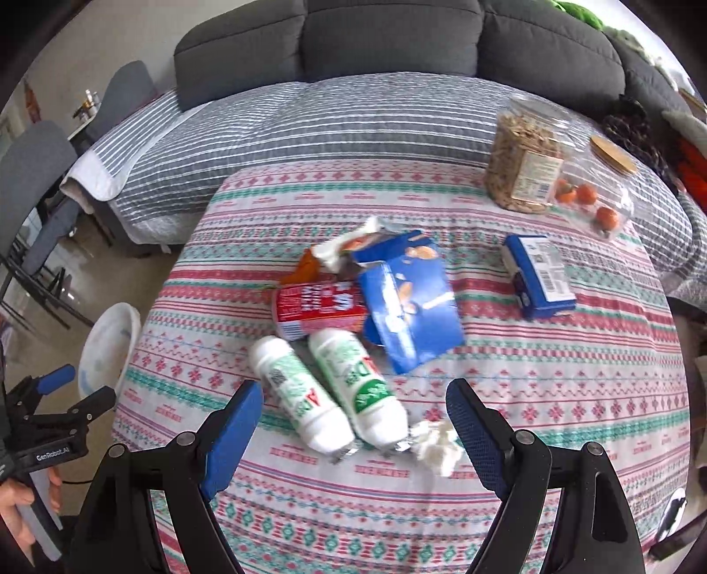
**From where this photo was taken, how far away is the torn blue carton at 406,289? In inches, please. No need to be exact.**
It's 8 inches away.

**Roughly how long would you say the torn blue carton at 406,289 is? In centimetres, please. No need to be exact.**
10 centimetres, roughly.

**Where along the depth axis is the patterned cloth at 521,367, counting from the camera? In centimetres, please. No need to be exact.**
20 centimetres from the camera.

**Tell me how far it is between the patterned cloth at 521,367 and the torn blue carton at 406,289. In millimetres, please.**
Roughly 125 millimetres.

